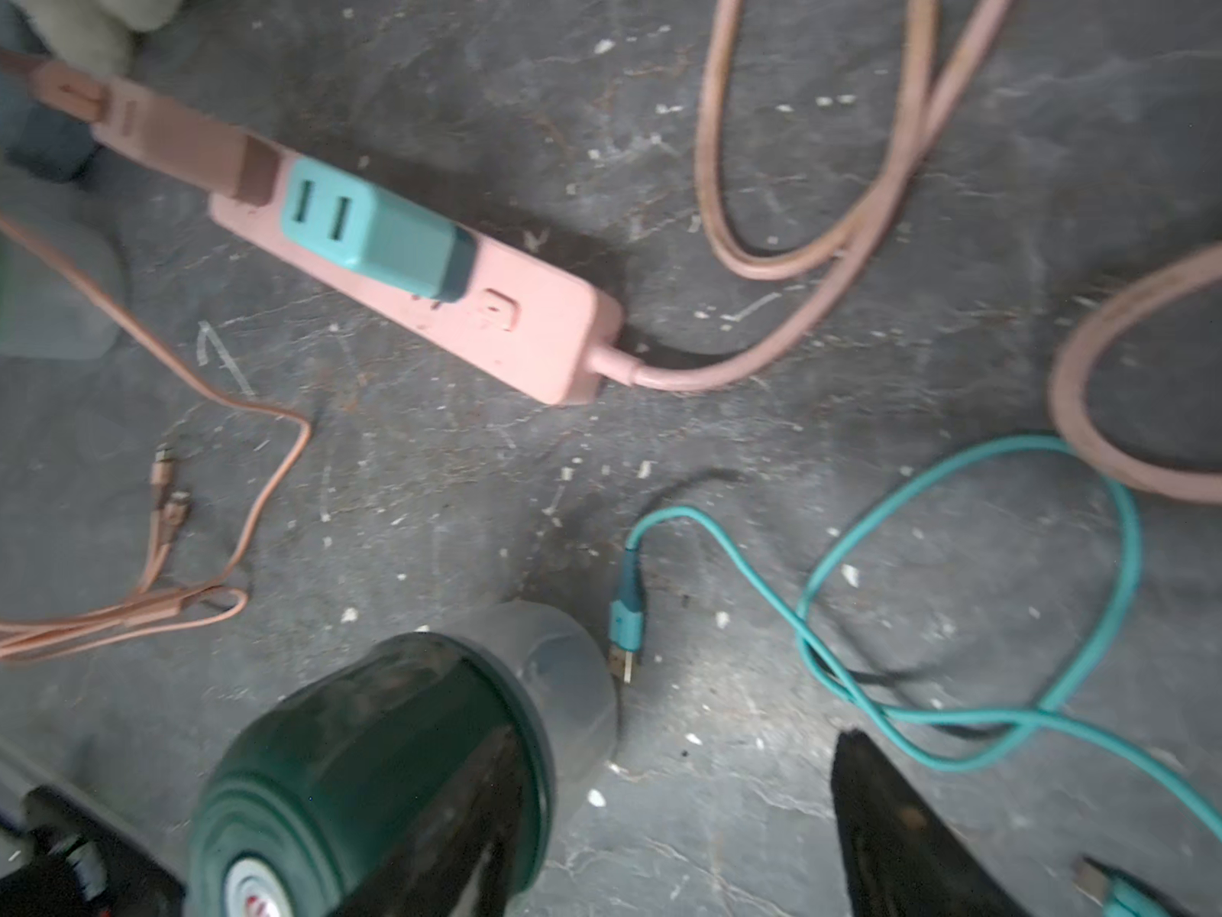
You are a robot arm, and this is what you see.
Could you work out how the teal plug cube at x=357, y=224 must move to reach the pink power strip at x=535, y=322, in terms of the camera's left/right, up/down and forward/back? Give it in cm. Positive means right and down and forward.
=> (4.6, 2.1, 3.1)
Is the teal plug cube at x=357, y=224 too wide to fit between gripper fingers opened all the way to 1 centimetre? Answer yes or no.
=> Yes.
